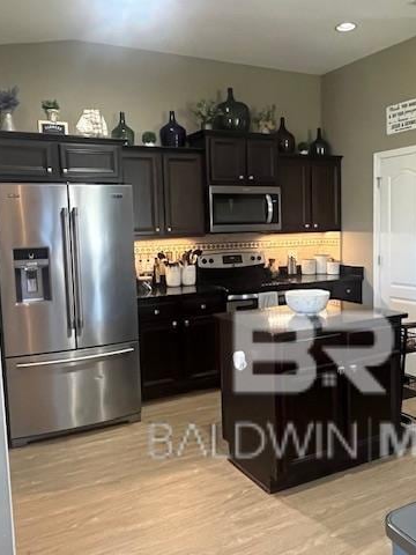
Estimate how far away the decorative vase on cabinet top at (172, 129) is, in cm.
480.1
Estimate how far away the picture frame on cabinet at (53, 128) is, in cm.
387.9
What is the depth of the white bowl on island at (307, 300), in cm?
306.1
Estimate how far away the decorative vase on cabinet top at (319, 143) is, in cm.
556.2
